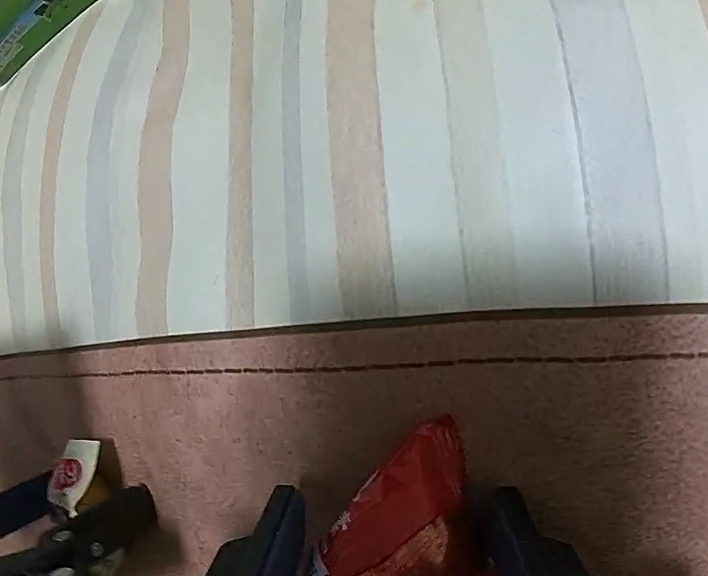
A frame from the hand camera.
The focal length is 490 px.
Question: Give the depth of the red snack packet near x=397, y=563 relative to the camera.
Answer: 9.1 cm

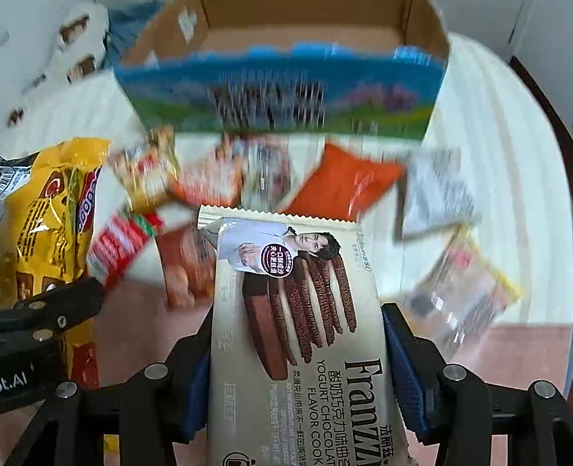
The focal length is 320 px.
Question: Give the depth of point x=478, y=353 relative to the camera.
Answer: 25.5 cm

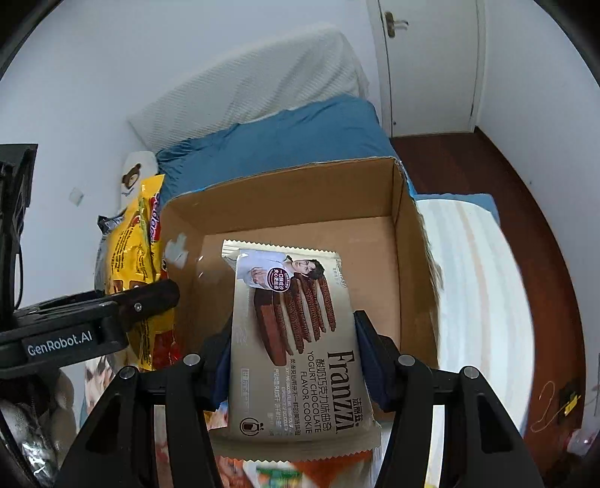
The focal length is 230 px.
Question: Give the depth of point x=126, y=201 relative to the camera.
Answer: 98.4 cm

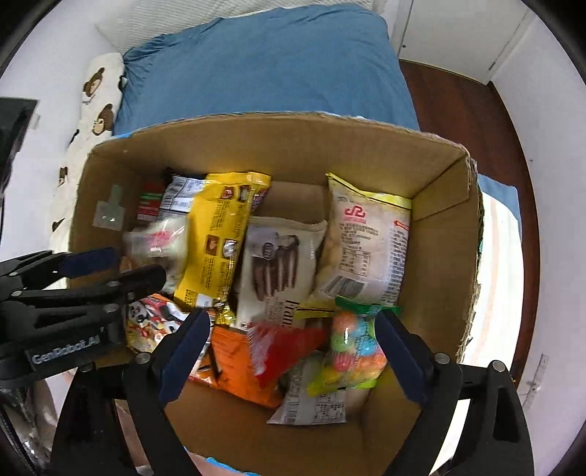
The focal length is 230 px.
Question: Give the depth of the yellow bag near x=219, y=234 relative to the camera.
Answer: 19.4 cm

